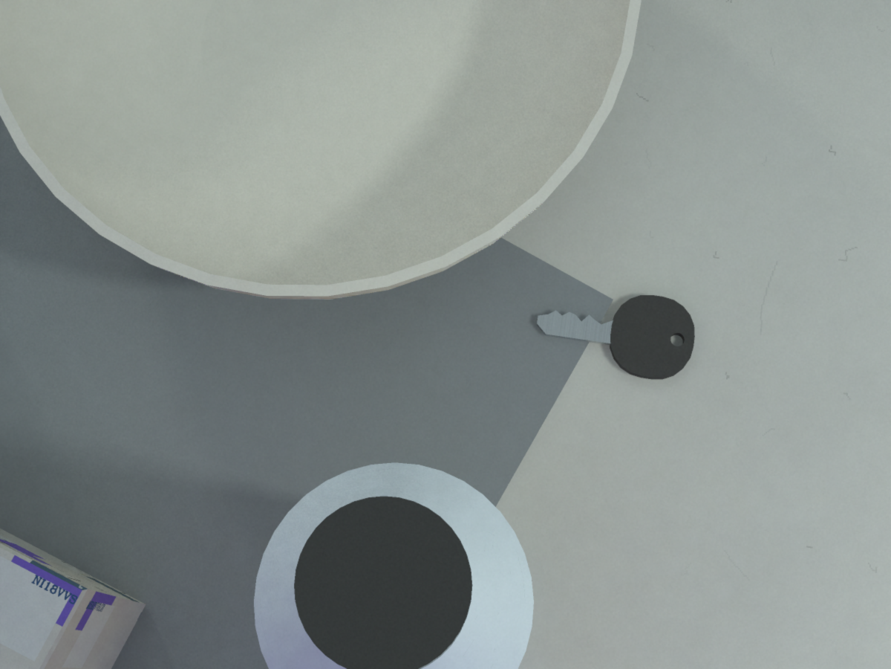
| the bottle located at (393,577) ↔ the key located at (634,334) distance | 206 mm |
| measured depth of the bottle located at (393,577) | 263 mm |
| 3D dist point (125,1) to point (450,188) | 114 mm |
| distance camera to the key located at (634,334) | 455 mm |
